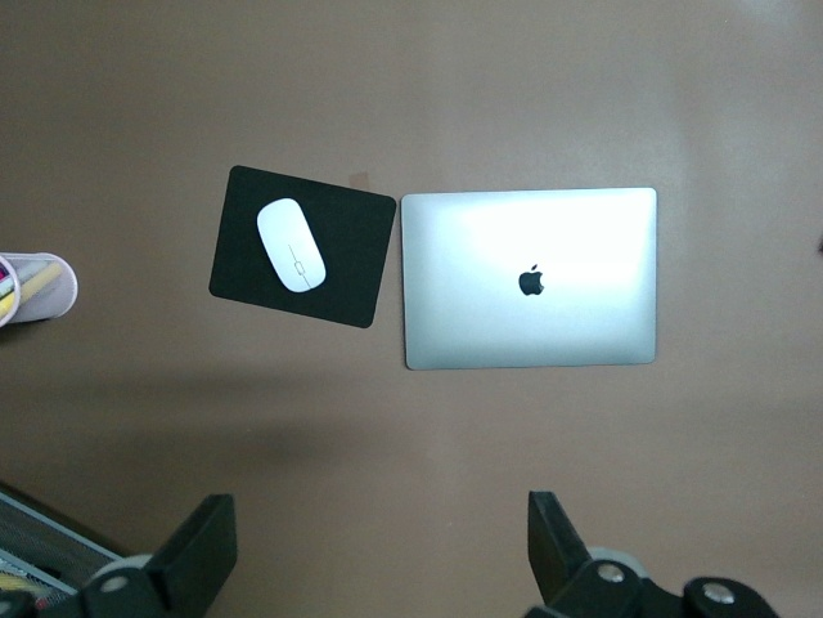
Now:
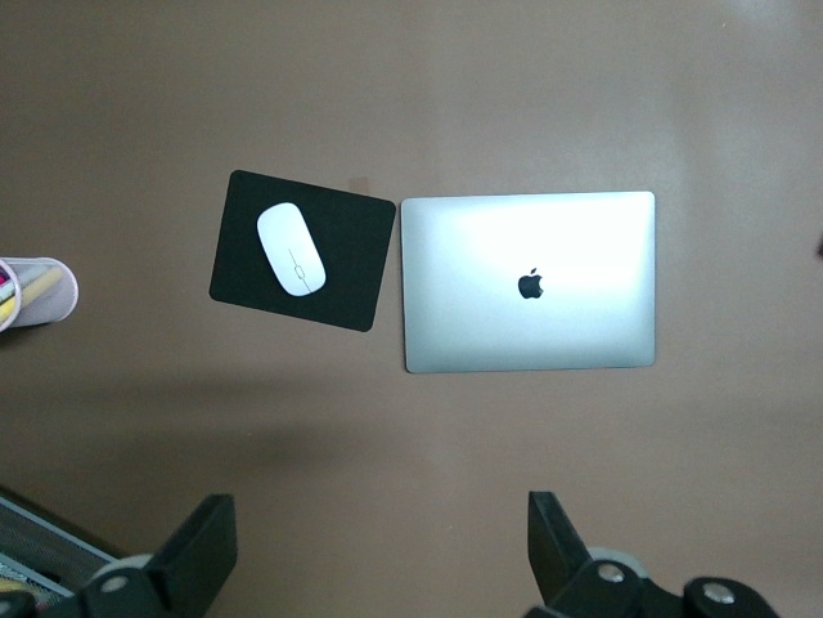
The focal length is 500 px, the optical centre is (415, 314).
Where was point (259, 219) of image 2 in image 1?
[258, 215]
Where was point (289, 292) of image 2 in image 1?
[290, 289]
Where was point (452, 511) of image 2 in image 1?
[451, 508]
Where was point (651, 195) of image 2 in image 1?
[653, 191]
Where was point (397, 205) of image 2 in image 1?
[398, 201]
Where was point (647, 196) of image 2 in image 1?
[649, 192]
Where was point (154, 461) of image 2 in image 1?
[154, 457]
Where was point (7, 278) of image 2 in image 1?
[6, 274]
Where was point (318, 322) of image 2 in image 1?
[318, 318]
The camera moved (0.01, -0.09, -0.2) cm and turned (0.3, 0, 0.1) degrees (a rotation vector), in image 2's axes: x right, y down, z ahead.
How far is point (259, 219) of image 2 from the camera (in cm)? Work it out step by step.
In image 1: (258, 215)
Lens distortion: small
Corrected for the turn = (258, 215) rotated by (-0.3, 0, -0.1) degrees = (258, 218)
Disparity in x = 258 - 259 = -1 px, too small to triangulate
Depth by eye ≈ 59.0 cm
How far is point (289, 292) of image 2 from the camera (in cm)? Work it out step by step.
In image 1: (290, 289)
Lens distortion: small
Corrected for the turn = (290, 289) rotated by (-0.3, 0, -0.1) degrees = (290, 292)
Disparity in x = 290 - 289 = 1 px, too small to triangulate
Depth by eye ≈ 59.5 cm
